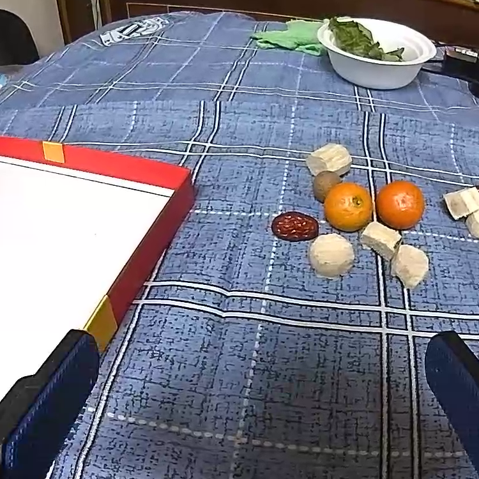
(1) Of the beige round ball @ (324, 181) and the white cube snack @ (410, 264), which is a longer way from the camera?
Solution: beige round ball
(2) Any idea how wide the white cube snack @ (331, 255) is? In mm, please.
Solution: 27
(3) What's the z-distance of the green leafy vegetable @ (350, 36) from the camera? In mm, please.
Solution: 451
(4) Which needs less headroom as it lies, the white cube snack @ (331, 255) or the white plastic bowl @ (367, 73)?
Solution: white cube snack
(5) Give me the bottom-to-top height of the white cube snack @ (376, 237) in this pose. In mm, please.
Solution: 18
